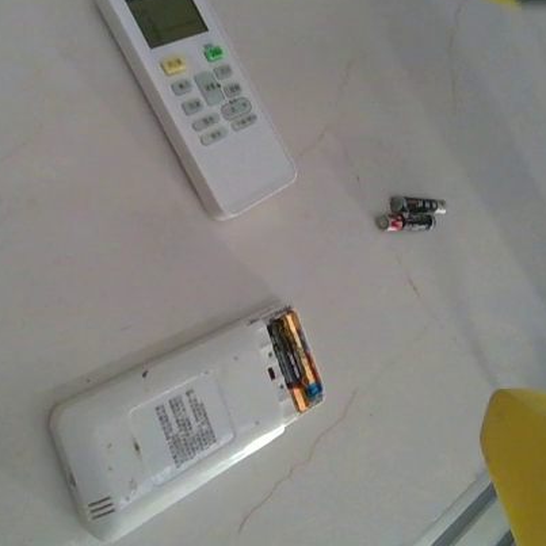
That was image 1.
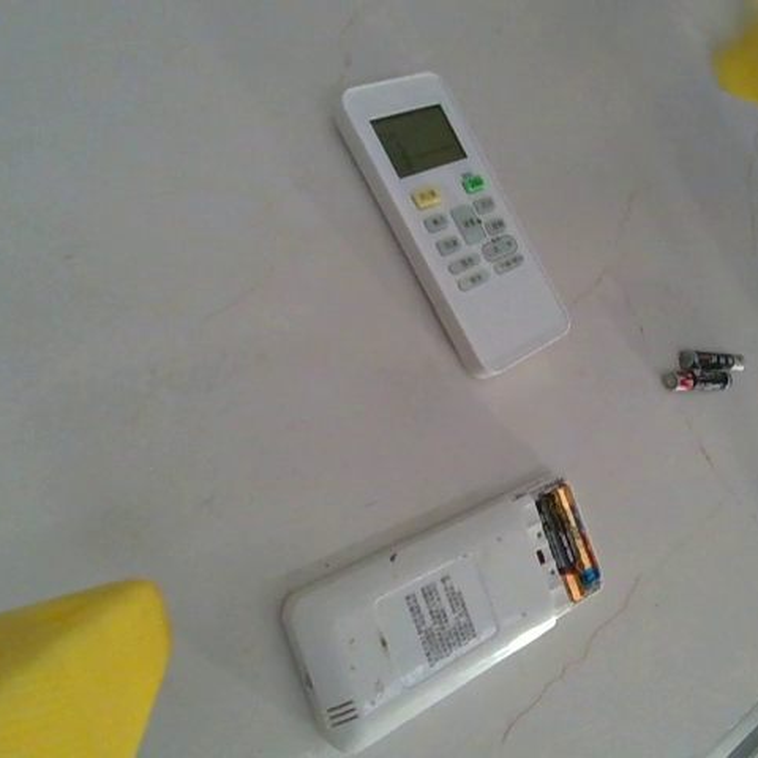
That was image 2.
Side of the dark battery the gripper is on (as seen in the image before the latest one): left
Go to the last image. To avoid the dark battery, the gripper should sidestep left.
